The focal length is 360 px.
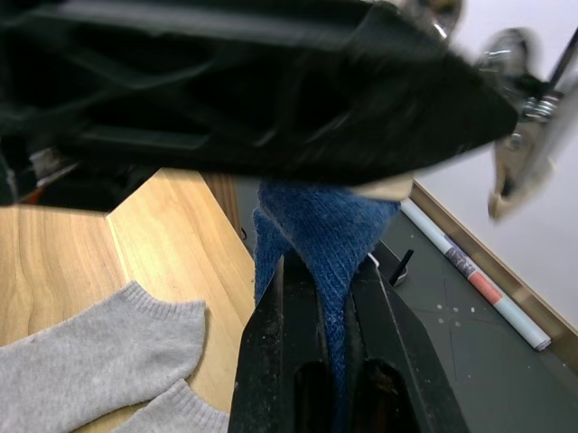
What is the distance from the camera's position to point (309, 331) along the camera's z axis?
0.200 ft

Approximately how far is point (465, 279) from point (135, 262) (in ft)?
3.468

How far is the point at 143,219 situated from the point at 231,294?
0.125m

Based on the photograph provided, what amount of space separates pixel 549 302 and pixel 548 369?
0.580 feet

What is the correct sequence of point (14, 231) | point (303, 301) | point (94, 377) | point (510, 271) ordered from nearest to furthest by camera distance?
point (303, 301) → point (94, 377) → point (14, 231) → point (510, 271)

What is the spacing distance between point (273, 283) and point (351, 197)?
0.026m

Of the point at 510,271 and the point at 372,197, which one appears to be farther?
the point at 510,271

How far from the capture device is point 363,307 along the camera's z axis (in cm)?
6.5

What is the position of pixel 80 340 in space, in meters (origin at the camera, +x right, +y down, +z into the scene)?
(-0.149, 0.090, 0.247)

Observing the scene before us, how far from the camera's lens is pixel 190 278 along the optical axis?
29.2 centimetres

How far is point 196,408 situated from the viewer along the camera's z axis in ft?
0.719

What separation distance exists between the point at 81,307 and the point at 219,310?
10.9 cm

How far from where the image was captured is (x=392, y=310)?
6.5 centimetres

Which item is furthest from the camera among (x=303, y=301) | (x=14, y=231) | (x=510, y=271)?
(x=510, y=271)

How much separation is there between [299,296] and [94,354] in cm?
23.7

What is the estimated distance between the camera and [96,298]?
0.912 ft

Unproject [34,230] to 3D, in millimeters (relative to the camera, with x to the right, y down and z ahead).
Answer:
(-242, 15, 329)

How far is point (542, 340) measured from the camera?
922mm

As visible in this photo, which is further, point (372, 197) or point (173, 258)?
point (173, 258)

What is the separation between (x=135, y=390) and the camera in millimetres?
226

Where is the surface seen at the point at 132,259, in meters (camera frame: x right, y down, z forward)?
(-0.138, 0.040, 0.306)

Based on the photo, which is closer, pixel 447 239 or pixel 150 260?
pixel 150 260

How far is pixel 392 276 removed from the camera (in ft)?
3.113
